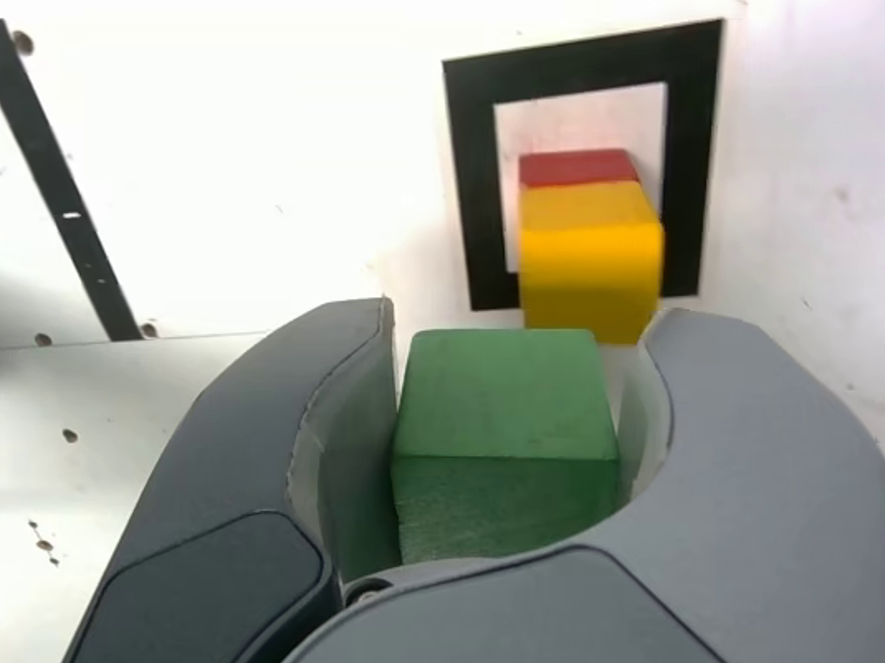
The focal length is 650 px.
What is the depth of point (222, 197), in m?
0.283
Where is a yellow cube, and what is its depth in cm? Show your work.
Position in the image: (591, 238)
Endpoints: (520, 262), (660, 262)
Size in pixels = 660 - 520 = 140 px
True size ≈ 3.9 cm
Distance = focal length · true size / size in pixels = 650 · 3.9 / 140 = 18.1 cm
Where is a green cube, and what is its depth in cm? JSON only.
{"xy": [507, 453], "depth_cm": 11.0}
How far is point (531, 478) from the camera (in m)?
0.111
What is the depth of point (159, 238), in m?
0.298
